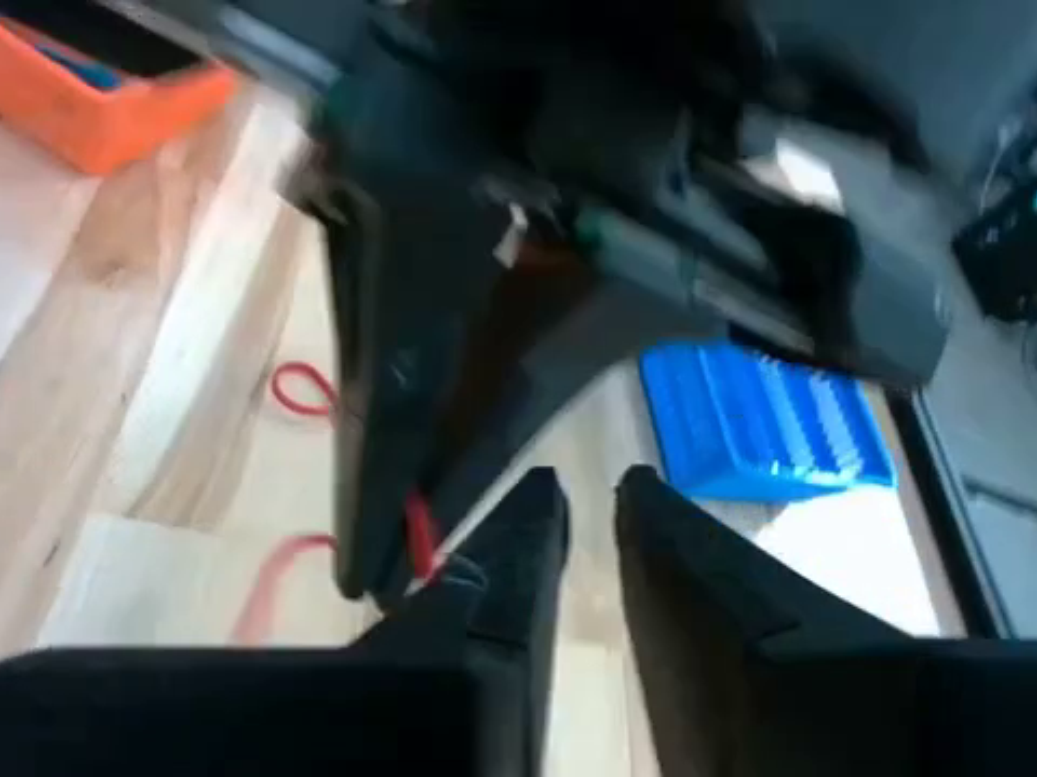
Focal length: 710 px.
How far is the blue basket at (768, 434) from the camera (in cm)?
38.4
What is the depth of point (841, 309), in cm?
12.9
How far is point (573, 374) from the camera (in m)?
0.123
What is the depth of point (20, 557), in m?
0.215
